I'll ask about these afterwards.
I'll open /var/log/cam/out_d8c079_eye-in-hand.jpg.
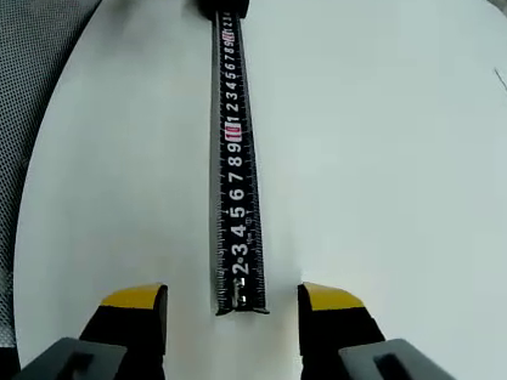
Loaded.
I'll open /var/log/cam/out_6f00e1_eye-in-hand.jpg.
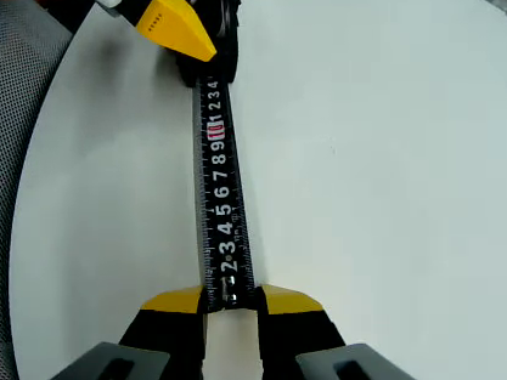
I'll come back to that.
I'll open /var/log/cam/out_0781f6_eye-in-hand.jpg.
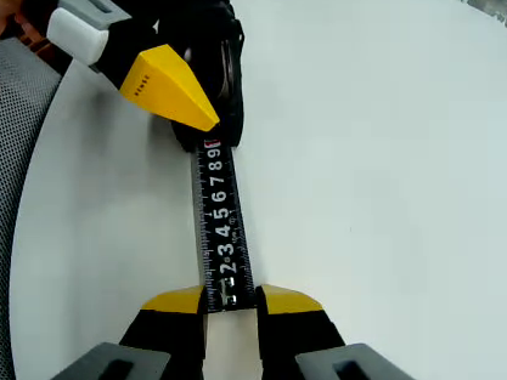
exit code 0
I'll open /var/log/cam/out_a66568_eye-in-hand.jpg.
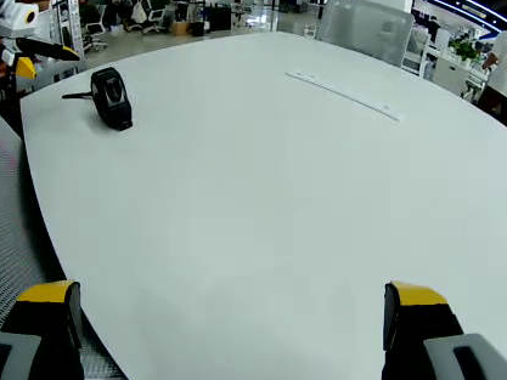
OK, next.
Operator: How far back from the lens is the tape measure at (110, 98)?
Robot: I'd estimate 32.9 cm.
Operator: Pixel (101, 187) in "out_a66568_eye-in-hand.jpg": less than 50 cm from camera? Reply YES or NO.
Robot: YES.
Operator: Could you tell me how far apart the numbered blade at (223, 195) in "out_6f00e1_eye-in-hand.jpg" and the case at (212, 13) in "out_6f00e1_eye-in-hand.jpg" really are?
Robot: Looks like 11.1 cm.
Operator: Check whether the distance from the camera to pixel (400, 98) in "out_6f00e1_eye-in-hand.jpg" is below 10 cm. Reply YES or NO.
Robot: NO.
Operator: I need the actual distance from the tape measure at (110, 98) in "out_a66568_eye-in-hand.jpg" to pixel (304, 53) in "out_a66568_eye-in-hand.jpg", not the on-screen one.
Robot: About 69.2 cm, straight-line.
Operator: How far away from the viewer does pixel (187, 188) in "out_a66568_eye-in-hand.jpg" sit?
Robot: 27.9 cm or so.
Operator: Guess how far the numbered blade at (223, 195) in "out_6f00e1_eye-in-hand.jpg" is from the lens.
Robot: It's roughly 13.2 cm from the lens.
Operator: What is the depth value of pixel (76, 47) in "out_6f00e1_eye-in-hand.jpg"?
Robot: The depth is 20.2 cm.
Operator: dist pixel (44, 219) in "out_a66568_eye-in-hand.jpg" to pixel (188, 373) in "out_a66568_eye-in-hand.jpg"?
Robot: It's about 22.3 cm.
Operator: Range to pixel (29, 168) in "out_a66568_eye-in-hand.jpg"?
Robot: 27.1 cm or so.
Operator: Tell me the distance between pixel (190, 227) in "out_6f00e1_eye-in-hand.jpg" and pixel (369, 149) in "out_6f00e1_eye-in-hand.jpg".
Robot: Around 12.7 cm.
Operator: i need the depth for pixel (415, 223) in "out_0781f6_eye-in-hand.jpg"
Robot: Looks like 14.6 cm.
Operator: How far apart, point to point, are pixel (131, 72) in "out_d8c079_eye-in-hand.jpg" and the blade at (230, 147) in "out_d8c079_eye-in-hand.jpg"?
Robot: Somewhere around 11.7 cm.
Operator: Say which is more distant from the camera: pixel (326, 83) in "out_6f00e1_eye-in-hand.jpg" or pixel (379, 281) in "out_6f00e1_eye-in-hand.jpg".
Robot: Pixel (326, 83) in "out_6f00e1_eye-in-hand.jpg" is farther.
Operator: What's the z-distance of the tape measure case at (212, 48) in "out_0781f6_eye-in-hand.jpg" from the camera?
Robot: Around 11.8 cm.
